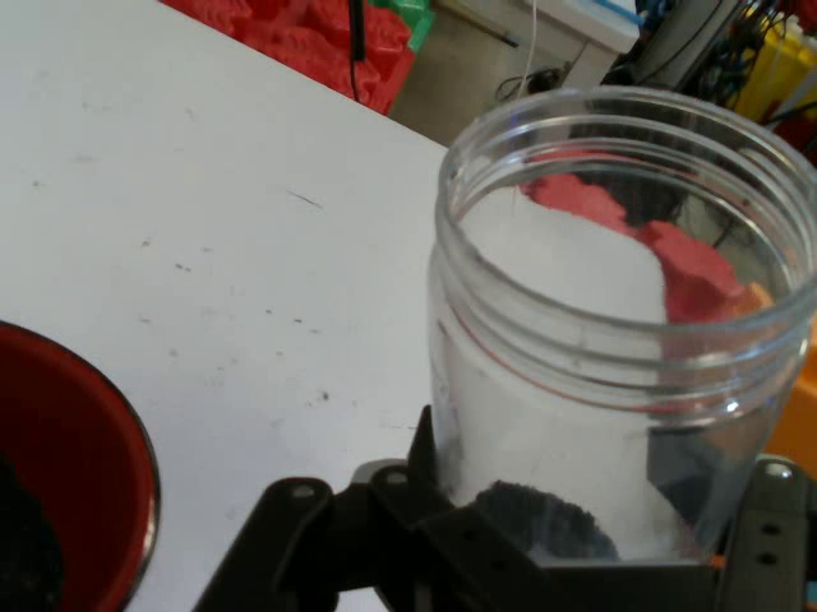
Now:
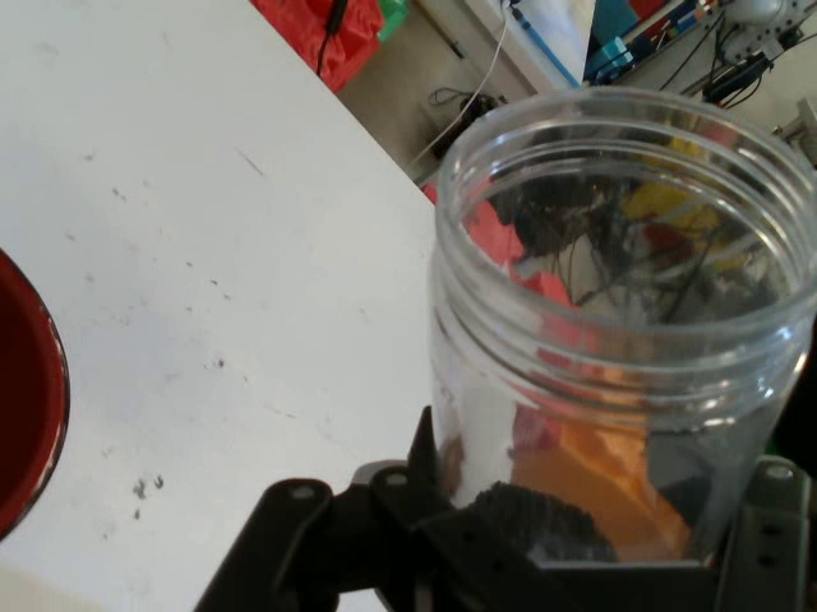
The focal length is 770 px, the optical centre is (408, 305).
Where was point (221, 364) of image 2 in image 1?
[325, 396]
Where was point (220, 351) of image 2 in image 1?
[321, 384]
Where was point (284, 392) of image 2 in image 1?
[397, 406]
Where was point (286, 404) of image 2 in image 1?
[404, 418]
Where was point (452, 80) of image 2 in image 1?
[513, 70]
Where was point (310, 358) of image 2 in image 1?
[417, 367]
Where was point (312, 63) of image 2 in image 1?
[348, 92]
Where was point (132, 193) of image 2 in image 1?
[195, 263]
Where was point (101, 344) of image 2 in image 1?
[200, 411]
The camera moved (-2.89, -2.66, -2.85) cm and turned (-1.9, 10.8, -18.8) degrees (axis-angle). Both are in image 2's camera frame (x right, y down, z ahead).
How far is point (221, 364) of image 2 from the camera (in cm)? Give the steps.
In image 1: (325, 396)
Lens distortion: small
Corrected for the turn = (325, 396) rotated by (1.9, -10.8, 18.8) degrees = (154, 317)
Shift in x = 154 - 221 = -67 px
Pixels from centre = 154 - 408 = -254 px
Depth = (focal length × move right - pixels from centre × move ahead) / shift = (770 × (-2.89) - (-254) × (-2.85)) / (-67) = (-2225.3 - 723.9) / (-67) = -2949.2 / (-67) = 44.0 cm
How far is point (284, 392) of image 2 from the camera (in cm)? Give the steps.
In image 1: (397, 406)
Lens distortion: small
Corrected for the turn = (397, 406) rotated by (1.9, -10.8, 18.8) degrees = (224, 350)
Shift in x = 224 - 284 = -60 px
Pixels from centre = 224 - 408 = -184 px
Depth = (focal length × move right - pixels from centre × move ahead) / shift = (770 × (-2.89) - (-184) × (-2.85)) / (-60) = (-2225.3 - 524.4) / (-60) = -2749.7 / (-60) = 45.8 cm
